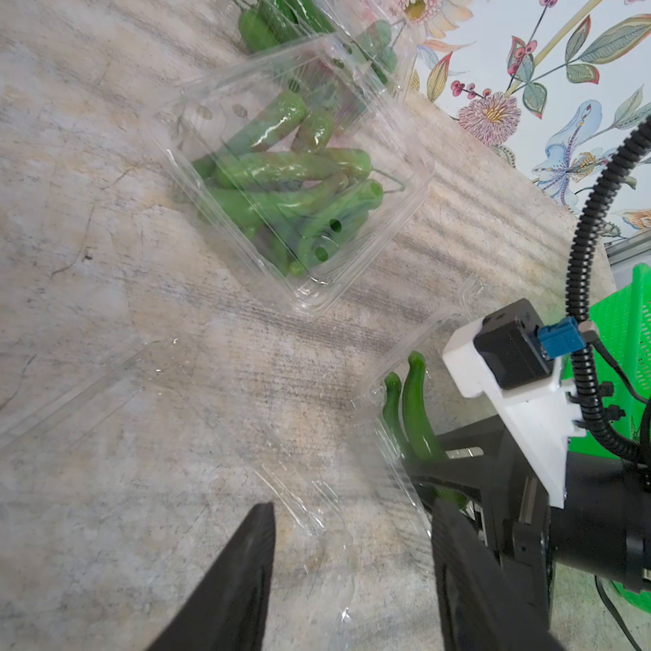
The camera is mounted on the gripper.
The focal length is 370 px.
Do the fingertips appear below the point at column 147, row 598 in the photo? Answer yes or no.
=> no
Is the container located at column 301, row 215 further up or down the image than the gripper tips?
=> up
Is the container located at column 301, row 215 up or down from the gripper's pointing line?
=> up
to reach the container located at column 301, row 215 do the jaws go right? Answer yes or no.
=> no
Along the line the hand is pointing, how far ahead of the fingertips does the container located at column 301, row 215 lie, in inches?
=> 7.0 in
